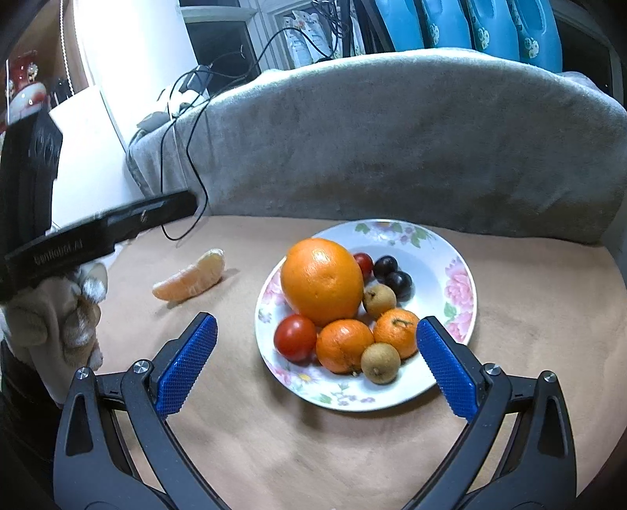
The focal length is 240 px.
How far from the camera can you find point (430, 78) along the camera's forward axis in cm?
14.7

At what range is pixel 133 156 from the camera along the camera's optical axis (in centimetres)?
37.4

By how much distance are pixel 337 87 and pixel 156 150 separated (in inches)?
13.48

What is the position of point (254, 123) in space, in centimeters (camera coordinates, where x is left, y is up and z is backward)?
(6.9, 14.2, -24.4)

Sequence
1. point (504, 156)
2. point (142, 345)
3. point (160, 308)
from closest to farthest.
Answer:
point (504, 156)
point (142, 345)
point (160, 308)

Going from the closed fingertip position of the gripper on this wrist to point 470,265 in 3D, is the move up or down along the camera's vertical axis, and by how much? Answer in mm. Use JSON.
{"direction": "up", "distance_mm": 20}

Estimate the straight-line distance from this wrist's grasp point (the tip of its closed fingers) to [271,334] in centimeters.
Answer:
7.1

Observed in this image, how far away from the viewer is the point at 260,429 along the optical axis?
0.463 ft

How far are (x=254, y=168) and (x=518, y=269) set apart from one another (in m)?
0.329

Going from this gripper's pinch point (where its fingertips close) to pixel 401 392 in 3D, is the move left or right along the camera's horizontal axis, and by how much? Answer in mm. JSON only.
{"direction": "right", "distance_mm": 50}

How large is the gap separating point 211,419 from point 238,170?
296mm

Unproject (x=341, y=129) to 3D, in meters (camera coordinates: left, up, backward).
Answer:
(-0.026, 0.116, -0.216)

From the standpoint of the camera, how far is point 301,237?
0.298m

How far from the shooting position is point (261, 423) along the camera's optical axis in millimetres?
145

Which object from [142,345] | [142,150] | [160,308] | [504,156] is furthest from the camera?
[142,150]

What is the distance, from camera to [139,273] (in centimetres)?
34.0

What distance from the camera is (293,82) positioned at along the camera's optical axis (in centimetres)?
19.6

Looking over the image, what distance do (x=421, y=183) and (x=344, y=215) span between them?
0.106 m

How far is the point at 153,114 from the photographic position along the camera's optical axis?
309 millimetres

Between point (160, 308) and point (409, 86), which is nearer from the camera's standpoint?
point (409, 86)

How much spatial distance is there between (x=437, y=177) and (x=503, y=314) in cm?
14.3

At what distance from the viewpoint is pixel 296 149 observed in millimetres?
253

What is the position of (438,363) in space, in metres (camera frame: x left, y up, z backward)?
(-0.050, -0.046, -0.080)

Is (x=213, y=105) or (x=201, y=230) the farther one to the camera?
(x=201, y=230)

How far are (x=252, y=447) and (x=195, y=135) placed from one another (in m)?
0.370

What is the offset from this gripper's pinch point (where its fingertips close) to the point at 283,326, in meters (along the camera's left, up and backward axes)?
(0.023, -0.017, -0.030)
